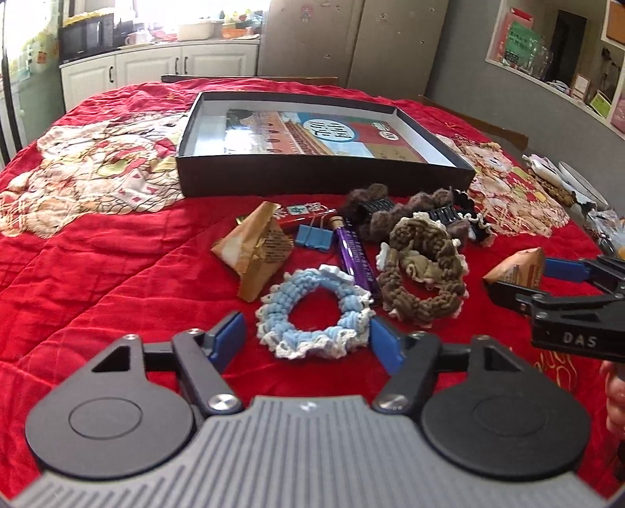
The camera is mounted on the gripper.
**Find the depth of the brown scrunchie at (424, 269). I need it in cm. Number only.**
19.7

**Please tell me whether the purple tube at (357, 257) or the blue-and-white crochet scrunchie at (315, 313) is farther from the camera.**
purple tube

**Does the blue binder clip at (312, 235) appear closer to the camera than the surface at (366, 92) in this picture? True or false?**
True

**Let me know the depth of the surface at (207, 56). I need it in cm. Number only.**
136.3

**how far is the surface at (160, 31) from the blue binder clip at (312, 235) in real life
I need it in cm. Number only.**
202.7

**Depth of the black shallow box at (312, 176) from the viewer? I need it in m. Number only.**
0.255

